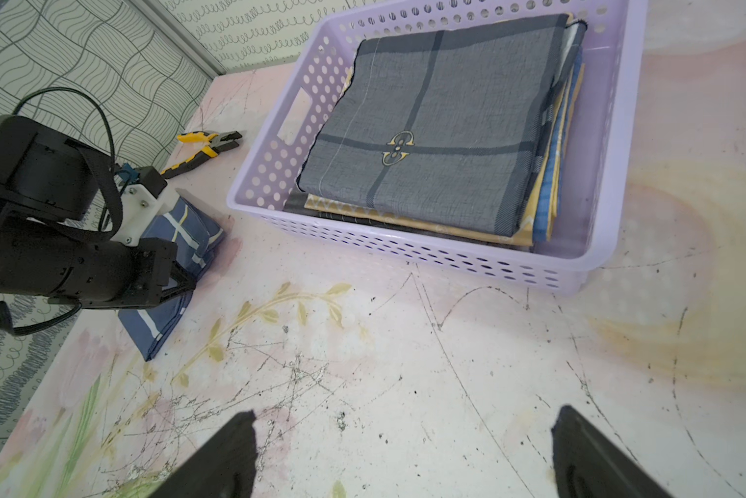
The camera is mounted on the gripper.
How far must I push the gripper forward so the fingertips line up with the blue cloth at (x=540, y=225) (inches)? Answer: 6 inches or so.
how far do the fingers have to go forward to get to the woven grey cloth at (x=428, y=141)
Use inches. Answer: Approx. 9 inches.
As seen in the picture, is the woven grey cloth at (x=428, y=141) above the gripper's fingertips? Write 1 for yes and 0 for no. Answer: 1.
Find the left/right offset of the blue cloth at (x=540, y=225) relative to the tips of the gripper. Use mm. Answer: 98 millimeters right, more or less.
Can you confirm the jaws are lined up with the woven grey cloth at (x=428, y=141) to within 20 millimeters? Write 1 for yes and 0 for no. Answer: 0
